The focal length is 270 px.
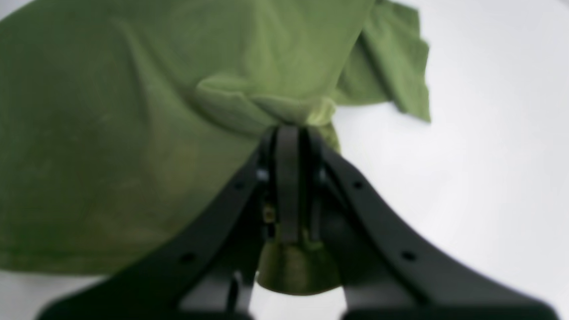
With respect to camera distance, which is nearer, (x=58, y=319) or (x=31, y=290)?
(x=58, y=319)

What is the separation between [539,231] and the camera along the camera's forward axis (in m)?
0.234

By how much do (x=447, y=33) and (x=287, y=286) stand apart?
0.344 m

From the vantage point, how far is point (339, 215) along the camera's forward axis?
82mm

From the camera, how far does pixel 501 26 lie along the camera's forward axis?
12.65 inches

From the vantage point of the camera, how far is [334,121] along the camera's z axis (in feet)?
0.853

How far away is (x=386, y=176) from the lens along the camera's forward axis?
0.804 ft

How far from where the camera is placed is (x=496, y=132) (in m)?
0.267

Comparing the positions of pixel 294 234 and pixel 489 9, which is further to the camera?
pixel 489 9

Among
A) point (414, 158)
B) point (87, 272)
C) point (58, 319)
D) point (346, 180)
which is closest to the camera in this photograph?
point (58, 319)

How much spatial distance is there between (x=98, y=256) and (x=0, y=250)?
0.201 feet

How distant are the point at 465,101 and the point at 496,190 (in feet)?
0.318

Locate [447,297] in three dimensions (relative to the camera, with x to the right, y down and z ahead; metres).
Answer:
(0.029, 0.024, 0.046)

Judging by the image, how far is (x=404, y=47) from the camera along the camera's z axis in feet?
0.976

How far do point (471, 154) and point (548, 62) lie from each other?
0.587 feet

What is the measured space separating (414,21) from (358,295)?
338 millimetres

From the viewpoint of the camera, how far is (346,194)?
0.256ft

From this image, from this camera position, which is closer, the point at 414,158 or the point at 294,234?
the point at 294,234

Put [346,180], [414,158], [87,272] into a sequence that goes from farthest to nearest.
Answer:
[414,158]
[87,272]
[346,180]

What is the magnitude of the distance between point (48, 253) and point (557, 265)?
0.395 metres

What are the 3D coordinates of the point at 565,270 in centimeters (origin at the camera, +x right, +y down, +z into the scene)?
(24.6, 9.7, 22.2)

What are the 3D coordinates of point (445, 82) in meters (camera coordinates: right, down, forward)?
(0.174, -0.084, 0.285)

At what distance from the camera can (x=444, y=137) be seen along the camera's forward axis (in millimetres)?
262
